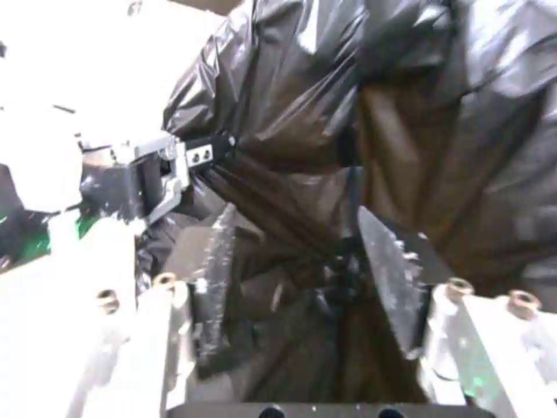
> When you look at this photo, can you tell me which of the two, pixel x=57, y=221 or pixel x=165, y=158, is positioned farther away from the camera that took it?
pixel x=165, y=158
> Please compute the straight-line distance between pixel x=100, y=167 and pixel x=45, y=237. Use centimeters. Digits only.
3.9
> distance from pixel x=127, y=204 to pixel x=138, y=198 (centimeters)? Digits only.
0.7
